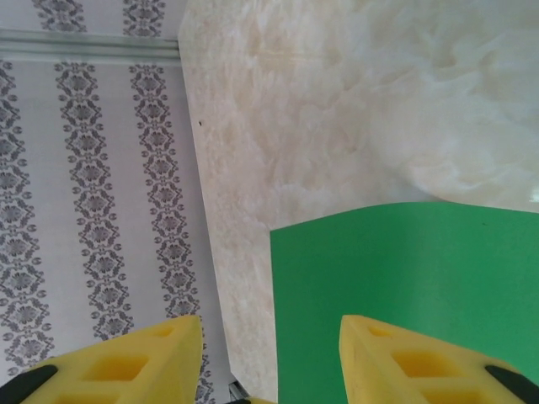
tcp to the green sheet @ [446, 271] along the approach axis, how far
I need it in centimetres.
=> 7.7 cm
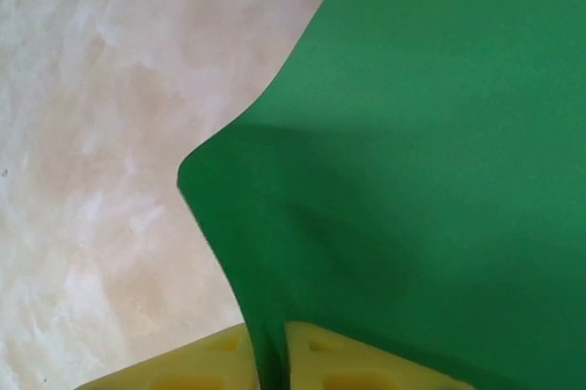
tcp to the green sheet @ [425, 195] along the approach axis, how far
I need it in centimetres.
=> 1.4 cm
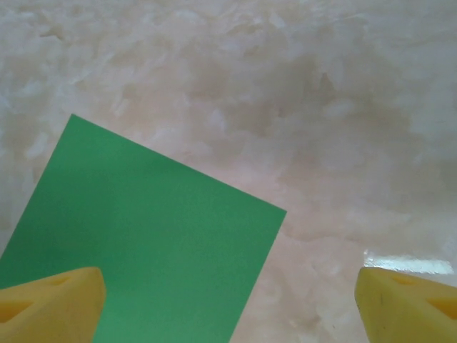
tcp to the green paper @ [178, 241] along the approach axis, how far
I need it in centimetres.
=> 7.9 cm
